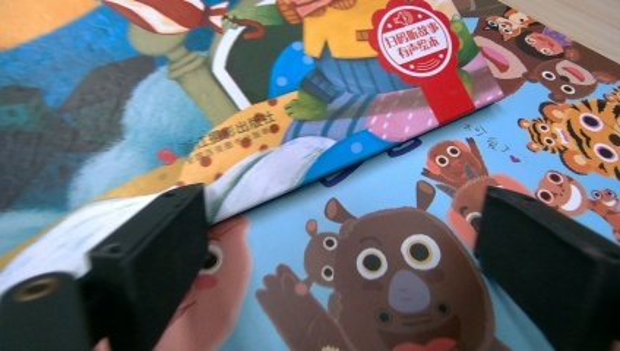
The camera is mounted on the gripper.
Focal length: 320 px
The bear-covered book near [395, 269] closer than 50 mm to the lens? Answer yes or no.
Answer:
No
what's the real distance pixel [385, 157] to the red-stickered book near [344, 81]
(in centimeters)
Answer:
It's about 3.2 cm.
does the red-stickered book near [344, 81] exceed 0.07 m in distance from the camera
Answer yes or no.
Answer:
Yes
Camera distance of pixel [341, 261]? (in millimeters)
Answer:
Its depth is about 97 mm.
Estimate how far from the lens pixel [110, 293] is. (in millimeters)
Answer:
Estimated at 58 mm.
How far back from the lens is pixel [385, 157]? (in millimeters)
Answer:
Pixel [385, 157] sits about 117 mm away.
